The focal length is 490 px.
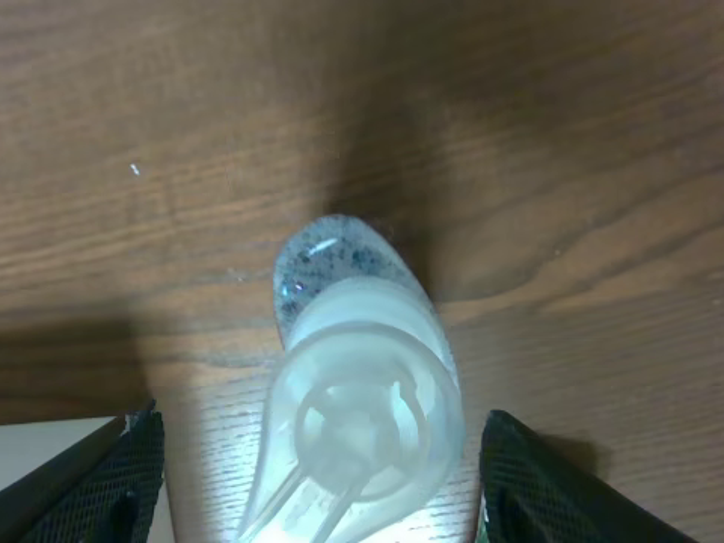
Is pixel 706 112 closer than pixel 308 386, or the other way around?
pixel 308 386

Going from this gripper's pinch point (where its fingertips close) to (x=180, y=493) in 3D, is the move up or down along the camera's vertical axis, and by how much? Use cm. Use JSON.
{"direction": "down", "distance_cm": 8.8}

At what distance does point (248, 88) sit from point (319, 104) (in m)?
0.037

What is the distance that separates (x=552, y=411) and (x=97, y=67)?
0.293 meters

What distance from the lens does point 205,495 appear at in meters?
0.260

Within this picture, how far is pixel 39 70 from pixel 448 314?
0.251 metres

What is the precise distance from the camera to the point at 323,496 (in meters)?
0.083

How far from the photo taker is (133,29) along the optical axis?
0.242 metres

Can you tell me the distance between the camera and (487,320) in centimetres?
24.8

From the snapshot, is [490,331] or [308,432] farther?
[490,331]

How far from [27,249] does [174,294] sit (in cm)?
8.8

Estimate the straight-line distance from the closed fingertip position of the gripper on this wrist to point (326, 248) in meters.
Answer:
0.066

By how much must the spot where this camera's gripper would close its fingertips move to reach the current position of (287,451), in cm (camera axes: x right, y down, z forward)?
(-0.4, -0.4, -1.2)

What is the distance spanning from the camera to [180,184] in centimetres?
24.7

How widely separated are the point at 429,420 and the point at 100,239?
0.227 meters

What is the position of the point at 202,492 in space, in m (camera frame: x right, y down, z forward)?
(-0.087, 0.121, 0.260)

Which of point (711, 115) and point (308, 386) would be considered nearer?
point (308, 386)

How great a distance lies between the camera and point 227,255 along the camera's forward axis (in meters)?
0.249

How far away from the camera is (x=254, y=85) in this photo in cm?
24.3

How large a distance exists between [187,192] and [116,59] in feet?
0.260

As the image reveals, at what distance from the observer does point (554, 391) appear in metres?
0.250

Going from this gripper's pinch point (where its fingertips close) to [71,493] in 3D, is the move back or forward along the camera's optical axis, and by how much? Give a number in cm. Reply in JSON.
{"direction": "back", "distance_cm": 3.2}

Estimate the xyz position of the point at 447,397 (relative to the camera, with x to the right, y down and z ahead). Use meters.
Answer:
(0.015, 0.023, 0.091)

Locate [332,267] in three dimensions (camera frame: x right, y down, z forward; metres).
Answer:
(-0.009, -0.001, 0.141)

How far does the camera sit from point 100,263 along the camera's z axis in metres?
0.252
